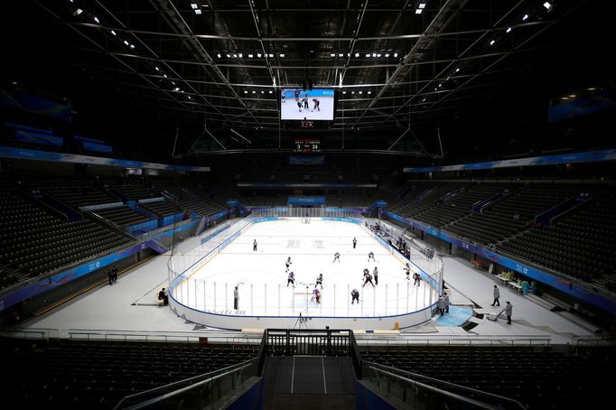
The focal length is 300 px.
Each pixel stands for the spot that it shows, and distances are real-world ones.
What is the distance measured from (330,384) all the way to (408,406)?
2190mm

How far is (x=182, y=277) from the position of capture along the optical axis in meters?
16.7

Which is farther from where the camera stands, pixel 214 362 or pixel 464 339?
pixel 464 339

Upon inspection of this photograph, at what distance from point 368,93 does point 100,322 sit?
2287 cm

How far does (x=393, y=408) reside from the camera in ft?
15.2

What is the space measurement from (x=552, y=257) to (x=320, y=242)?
706 inches

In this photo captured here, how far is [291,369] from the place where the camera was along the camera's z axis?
7.04 m

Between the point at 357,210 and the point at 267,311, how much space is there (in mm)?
35061

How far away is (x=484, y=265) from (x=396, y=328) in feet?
41.8

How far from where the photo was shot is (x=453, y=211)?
29141mm

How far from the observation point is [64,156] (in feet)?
68.4

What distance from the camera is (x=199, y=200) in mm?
39719

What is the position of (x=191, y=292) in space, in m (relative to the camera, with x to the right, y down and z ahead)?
(-6.07, 4.53, 15.53)

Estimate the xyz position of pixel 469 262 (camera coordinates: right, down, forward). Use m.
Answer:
(12.35, 4.39, 22.91)

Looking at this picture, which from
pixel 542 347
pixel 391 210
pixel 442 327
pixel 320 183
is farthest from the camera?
pixel 320 183

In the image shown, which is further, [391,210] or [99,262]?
[391,210]

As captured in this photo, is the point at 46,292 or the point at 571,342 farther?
the point at 46,292

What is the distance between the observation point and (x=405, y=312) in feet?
43.5

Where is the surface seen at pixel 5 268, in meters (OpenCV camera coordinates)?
(-12.74, 2.68, 12.61)

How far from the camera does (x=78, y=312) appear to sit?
13.4m

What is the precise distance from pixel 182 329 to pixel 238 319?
2266 mm

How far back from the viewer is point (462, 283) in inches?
714

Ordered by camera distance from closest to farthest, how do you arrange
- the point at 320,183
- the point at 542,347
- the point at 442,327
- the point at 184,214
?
the point at 542,347 → the point at 442,327 → the point at 184,214 → the point at 320,183
